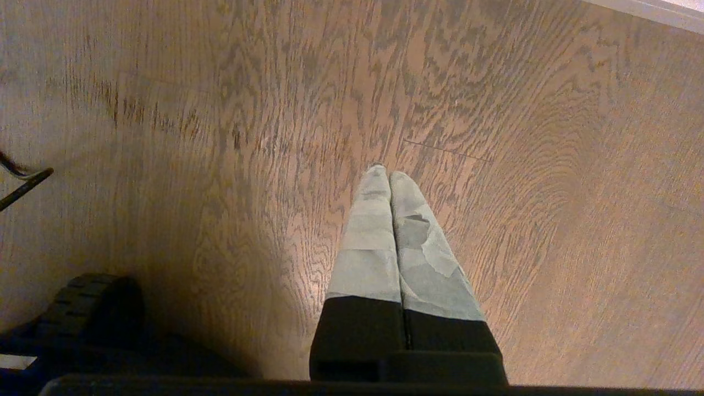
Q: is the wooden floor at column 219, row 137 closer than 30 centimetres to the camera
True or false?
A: false
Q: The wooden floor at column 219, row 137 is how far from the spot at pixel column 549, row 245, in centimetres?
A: Somewhere around 53.3 centimetres.
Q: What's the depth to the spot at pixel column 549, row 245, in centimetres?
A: Looks like 56.1 centimetres.
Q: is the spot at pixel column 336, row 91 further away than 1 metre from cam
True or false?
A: false
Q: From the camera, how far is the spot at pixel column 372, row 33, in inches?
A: The camera is 18.2 inches from the spot at pixel column 372, row 33.
